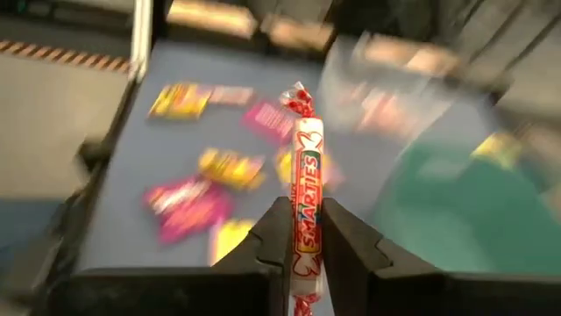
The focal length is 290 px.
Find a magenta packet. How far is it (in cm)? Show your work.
Location: (189, 203)
Edge pixels: (159, 217), (227, 192)
Size in the image = √((227 − 159)² + (217 − 192)²) = 72 px
True size ≈ 8.1 cm
Distance = focal length × true size / size in the image = 290 × 8.1 / 72 = 32.6 cm
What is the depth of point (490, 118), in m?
0.63
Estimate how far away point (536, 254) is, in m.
0.30
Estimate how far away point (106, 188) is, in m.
0.31
